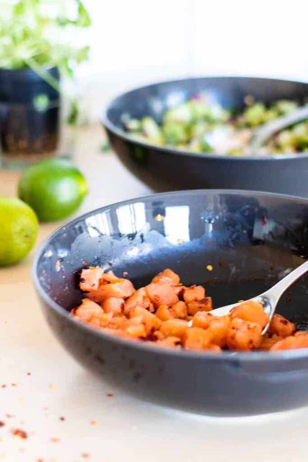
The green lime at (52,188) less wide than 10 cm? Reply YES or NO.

YES.

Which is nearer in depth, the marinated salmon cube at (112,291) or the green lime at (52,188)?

The marinated salmon cube.

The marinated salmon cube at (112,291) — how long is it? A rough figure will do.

3 cm.

